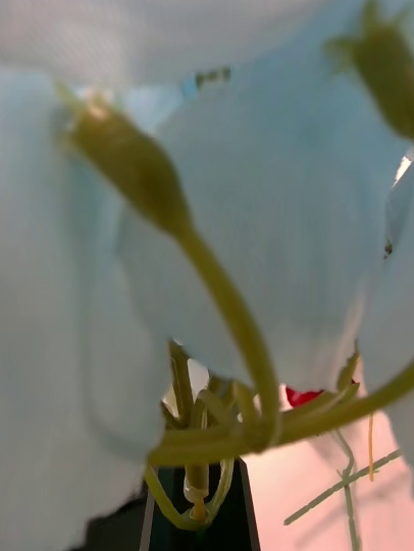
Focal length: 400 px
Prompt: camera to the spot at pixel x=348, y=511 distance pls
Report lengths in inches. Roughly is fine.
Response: 16 in.

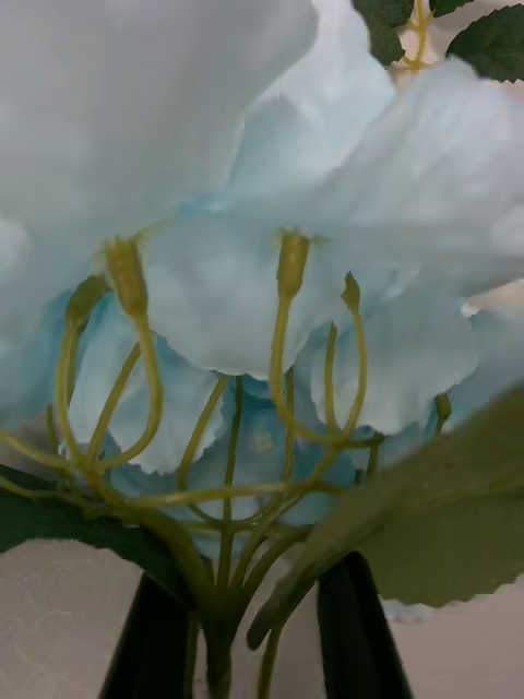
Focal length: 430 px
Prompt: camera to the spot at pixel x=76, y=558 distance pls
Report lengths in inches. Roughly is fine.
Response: 5 in.

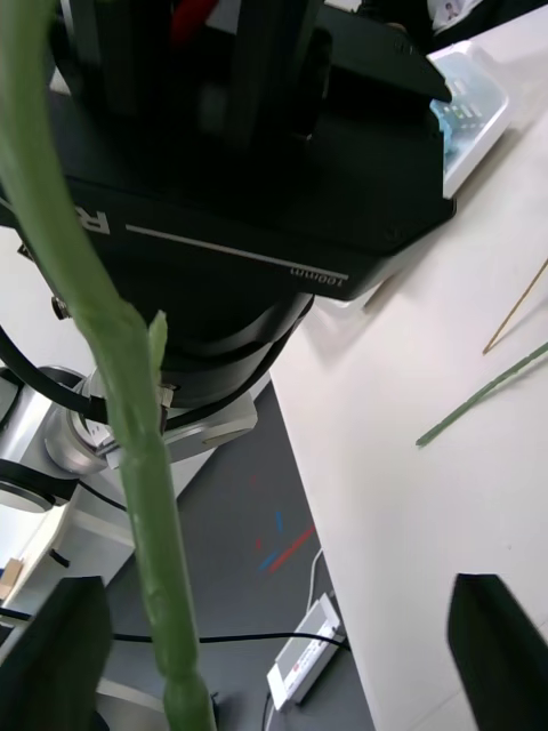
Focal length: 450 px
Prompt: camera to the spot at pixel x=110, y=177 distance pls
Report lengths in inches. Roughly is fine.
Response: 3 in.

